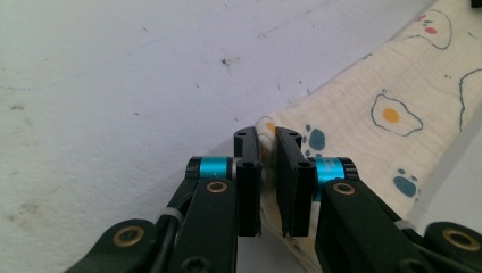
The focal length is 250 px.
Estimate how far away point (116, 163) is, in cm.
12.1
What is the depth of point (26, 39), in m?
0.145
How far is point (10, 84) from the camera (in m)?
0.130
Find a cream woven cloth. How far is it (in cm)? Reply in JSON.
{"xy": [385, 116], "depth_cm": 16.6}
